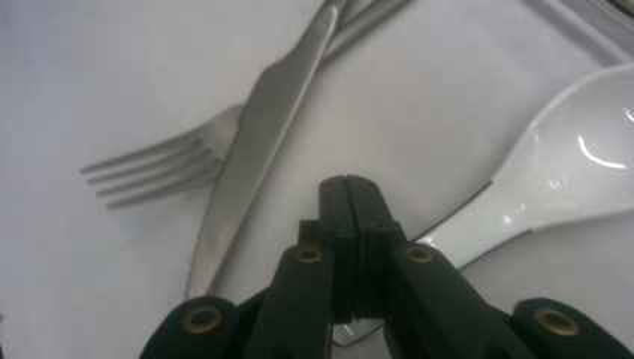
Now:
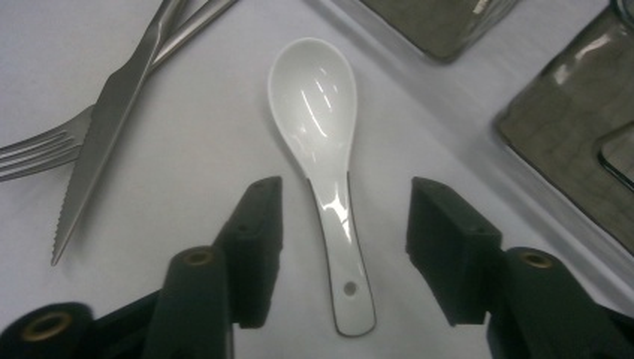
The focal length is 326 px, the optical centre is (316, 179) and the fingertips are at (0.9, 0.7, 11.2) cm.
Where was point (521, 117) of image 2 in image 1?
out of view
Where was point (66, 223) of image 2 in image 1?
[202, 266]
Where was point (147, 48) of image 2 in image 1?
[316, 37]
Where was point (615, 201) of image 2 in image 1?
out of view
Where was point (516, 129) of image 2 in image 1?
out of view
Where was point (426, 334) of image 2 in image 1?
out of view
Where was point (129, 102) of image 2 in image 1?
[293, 108]
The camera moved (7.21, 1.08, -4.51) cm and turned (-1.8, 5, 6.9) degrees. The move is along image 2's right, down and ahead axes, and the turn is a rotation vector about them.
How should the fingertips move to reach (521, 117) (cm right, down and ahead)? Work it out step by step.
Same point in image 1: out of view, so can't triangulate
Depth: about 14.5 cm
Right of the camera = (x - centre x) * depth / focal length = (521 - 316) * 14.5 / 326 = 9.1 cm
Down from the camera = (y - centre y) * depth / focal length = (117 - 179) * 14.5 / 326 = -2.8 cm
Offset = (right, down, depth) - fingertips = (9.1, -2.8, 14.5) - (0.9, 0.7, 11.2) = (8.2, -3.5, 3.3) cm
Between the fingers? no
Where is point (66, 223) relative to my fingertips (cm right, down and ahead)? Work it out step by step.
Same point in image 1: (202, 266)
Lens distortion: small
With the camera's turn undone = (202, 266) rotated by (1.8, -5, -6.9) degrees = (181, 273)
Shift in x = 181 - 66 = 115 px
Pixels from centre = 181 - 316 = -135 px
Depth = (focal length * move right - pixels from centre * move ahead) / shift = (326 * 7.21 - (-135) * (-4.51)) / 115 = (2350.46 - 608.85) / 115 = 1741.61 / 115 = 15.1 cm
Right of the camera = (x - centre x) * depth / focal length = (66 - 316) * 15.1 / 326 = -11.6 cm
Down from the camera = (y - centre y) * depth / focal length = (223 - 179) * 15.1 / 326 = 2.0 cm
Offset = (right, down, depth) - fingertips = (-11.6, 2.0, 15.1) - (0.9, 0.7, 11.2) = (-12.5, 1.3, 3.9) cm
Between the fingers? no
